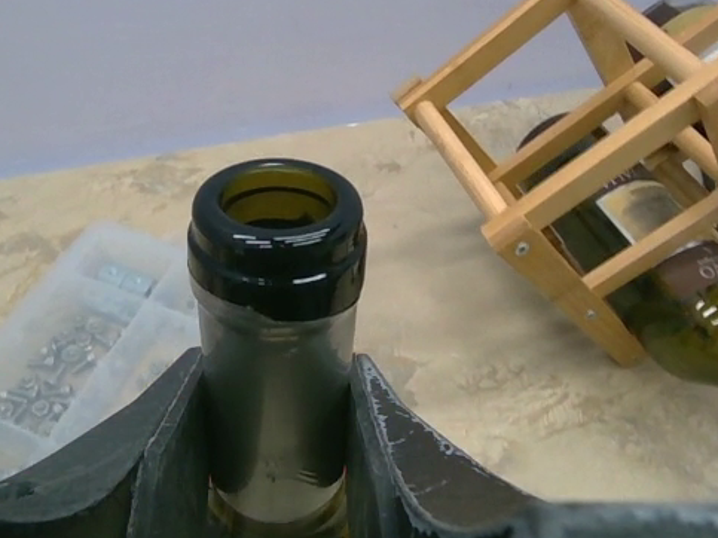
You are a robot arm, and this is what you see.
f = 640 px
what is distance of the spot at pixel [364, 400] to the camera The spot at pixel [364, 400] sits about 11.0 centimeters away.
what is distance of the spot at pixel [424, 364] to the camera The spot at pixel [424, 364] sits about 44.6 centimeters away.
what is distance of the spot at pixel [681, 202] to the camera The spot at pixel [681, 202] sits about 41.2 centimeters away.
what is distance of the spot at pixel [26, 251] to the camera The spot at pixel [26, 251] sits about 45.5 centimeters away.
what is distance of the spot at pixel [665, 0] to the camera The spot at pixel [665, 0] sits about 45.8 centimeters away.
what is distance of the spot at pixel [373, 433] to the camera The spot at pixel [373, 433] sits about 9.6 centimeters away.
